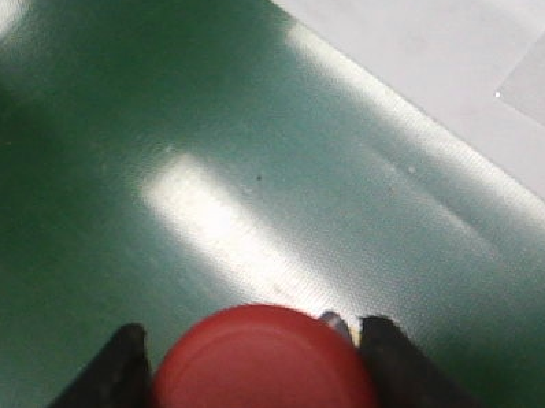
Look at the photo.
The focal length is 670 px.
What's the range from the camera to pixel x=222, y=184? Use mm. ~193 millimetres
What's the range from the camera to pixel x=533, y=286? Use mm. ~172 millimetres
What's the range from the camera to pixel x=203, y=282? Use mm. ~186 millimetres
